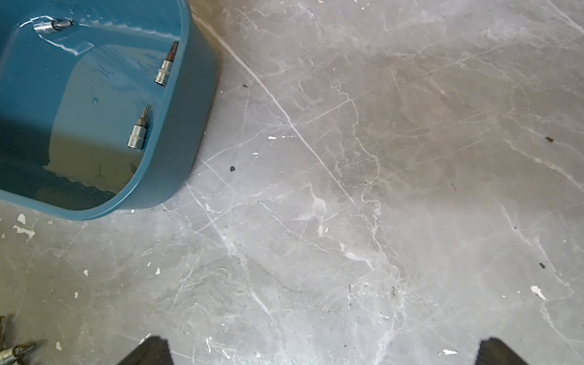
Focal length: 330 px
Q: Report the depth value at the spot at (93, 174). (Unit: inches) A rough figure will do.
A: Maybe 12 in.
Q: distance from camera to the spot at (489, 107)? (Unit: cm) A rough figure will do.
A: Depth: 23 cm.
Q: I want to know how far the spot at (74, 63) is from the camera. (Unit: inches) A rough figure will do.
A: The depth is 12 in.
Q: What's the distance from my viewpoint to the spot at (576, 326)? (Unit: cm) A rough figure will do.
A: Its depth is about 20 cm.
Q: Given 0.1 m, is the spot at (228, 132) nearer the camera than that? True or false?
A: False.
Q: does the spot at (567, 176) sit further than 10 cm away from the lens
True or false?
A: True.
